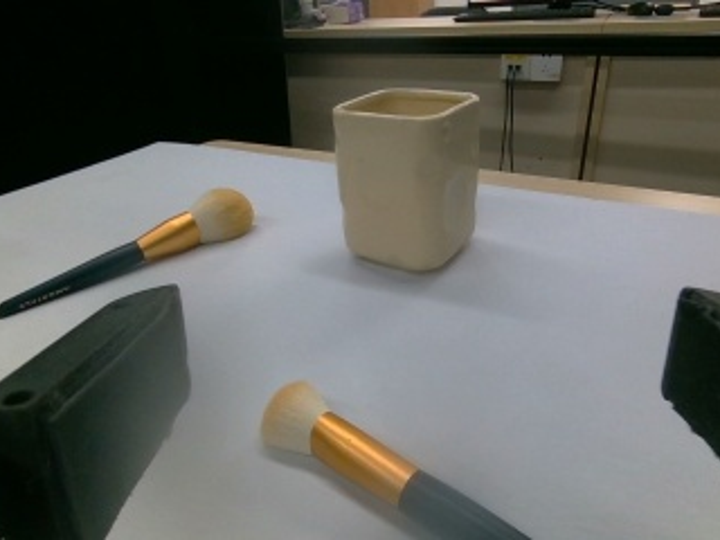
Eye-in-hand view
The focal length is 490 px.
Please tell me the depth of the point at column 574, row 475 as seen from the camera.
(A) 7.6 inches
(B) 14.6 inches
(A)
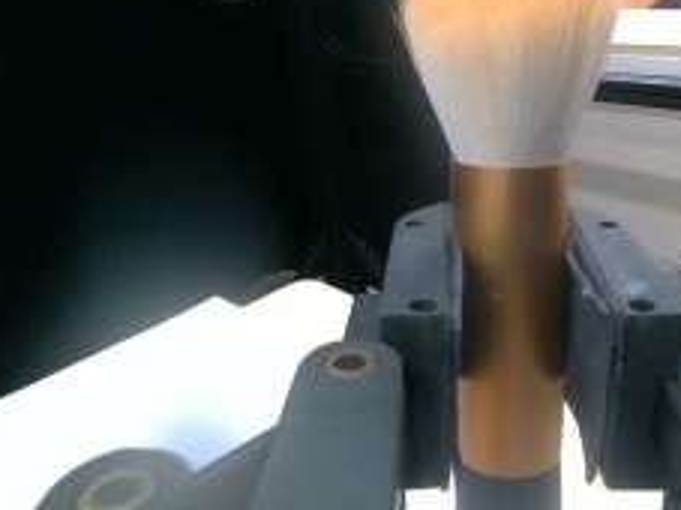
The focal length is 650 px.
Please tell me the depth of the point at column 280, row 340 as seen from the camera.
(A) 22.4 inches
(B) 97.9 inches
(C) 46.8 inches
(A)
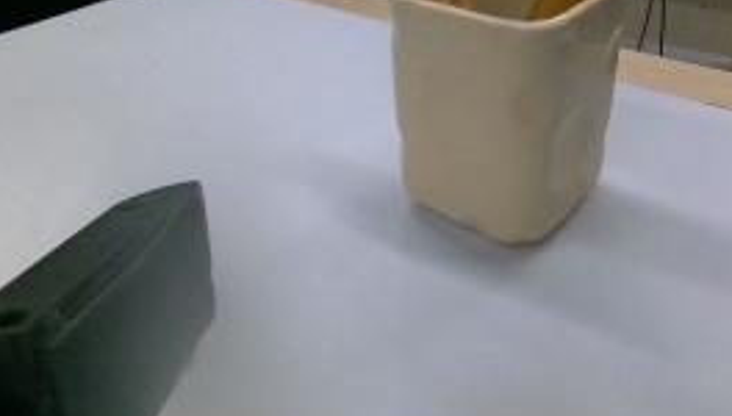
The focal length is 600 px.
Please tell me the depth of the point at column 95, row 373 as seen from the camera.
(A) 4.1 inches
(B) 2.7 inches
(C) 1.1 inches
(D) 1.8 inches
(B)
